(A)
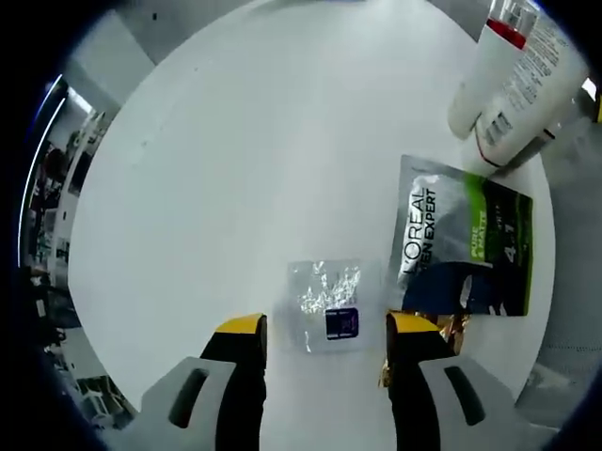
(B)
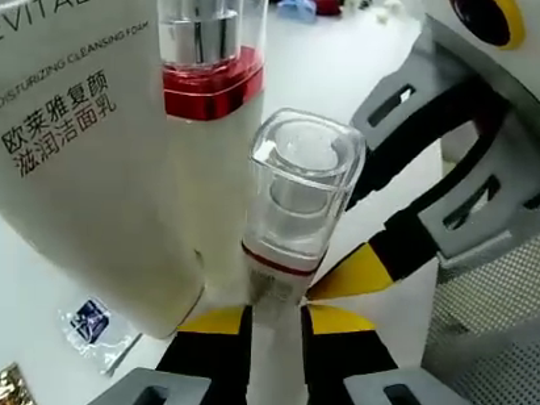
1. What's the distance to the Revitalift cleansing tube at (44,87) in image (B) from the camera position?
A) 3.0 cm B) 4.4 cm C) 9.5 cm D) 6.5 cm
A)
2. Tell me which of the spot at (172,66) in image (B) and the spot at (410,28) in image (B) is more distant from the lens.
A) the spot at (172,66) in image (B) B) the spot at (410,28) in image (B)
B)
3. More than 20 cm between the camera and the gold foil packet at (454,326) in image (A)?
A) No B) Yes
A)
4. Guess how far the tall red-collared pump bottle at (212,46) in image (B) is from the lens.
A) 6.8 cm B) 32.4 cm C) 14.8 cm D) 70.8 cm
A)
